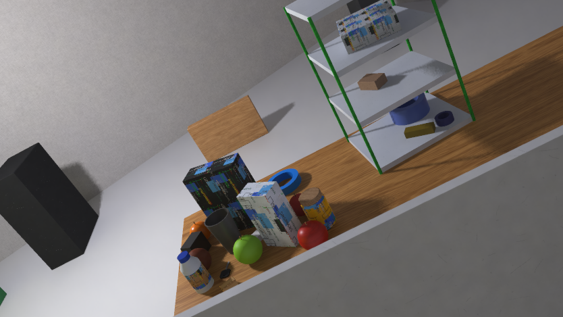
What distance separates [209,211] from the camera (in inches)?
55.42

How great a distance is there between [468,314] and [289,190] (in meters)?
0.725

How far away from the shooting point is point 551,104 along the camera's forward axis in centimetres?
123.1

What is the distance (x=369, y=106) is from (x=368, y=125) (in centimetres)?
28.1

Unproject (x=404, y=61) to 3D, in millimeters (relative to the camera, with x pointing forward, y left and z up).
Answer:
(1448, -356, 281)

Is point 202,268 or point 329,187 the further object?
point 329,187

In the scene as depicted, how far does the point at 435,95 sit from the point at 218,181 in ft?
2.379

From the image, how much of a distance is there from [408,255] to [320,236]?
418 millimetres

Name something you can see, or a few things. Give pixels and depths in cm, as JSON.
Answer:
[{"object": "jar", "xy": [317, 207], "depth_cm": 119.6}, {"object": "box", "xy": [372, 81], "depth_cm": 136.5}]

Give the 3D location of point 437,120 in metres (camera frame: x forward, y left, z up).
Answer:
(1.350, -0.424, 0.102)

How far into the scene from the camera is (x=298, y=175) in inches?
58.52

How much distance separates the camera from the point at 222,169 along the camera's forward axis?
1.314 m

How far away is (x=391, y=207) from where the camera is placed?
3.907 ft

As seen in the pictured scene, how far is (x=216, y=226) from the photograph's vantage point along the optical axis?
1.284m

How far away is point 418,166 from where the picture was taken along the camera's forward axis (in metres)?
1.278

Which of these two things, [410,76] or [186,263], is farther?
[410,76]

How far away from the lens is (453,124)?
133.5 cm
